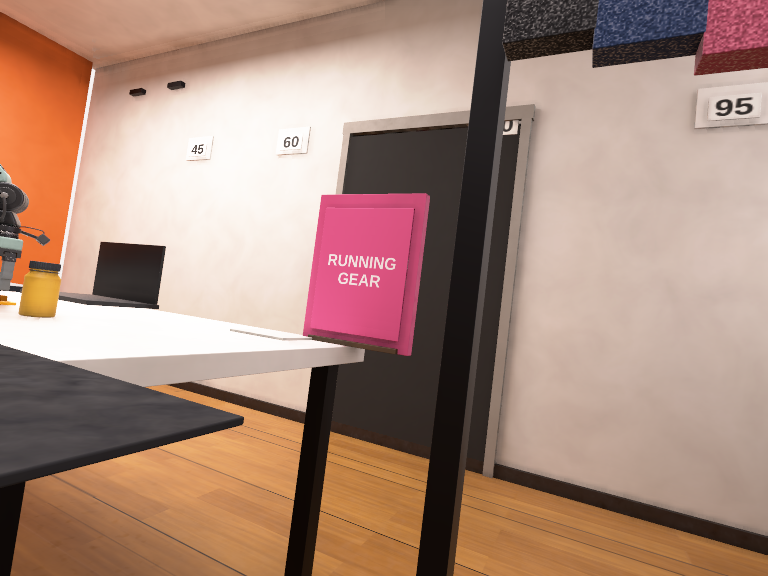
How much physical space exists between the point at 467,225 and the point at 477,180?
3.05 inches

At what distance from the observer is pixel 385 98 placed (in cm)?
316.4

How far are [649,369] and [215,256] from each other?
11.034 feet

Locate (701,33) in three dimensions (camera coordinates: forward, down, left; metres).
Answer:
(0.548, -0.330, -0.412)

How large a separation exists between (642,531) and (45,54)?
6.40m

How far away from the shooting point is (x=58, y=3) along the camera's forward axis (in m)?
3.79

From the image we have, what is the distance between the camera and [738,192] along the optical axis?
218.5 cm

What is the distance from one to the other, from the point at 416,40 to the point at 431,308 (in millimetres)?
1973

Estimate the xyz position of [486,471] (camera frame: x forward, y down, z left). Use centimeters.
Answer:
(254.3, 110.4, -61.7)

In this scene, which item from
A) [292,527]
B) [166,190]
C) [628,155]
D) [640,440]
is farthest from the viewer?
[166,190]

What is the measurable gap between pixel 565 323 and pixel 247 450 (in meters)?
2.01

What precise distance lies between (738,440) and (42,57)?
652.3cm

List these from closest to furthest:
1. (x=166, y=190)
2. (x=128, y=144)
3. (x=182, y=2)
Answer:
(x=182, y=2) → (x=166, y=190) → (x=128, y=144)

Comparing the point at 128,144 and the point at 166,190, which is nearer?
the point at 166,190

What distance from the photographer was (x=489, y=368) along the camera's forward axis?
2.61 m

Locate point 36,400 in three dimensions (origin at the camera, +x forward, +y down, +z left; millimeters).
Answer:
(353, 94, 290)

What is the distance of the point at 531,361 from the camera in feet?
8.32

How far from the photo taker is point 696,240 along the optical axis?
2242 millimetres

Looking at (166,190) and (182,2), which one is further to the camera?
(166,190)

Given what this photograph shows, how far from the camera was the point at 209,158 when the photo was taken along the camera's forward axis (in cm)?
390.2

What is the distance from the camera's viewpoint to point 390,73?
3167 mm

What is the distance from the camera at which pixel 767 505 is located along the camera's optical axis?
2016 mm

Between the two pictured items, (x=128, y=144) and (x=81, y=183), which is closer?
(x=128, y=144)
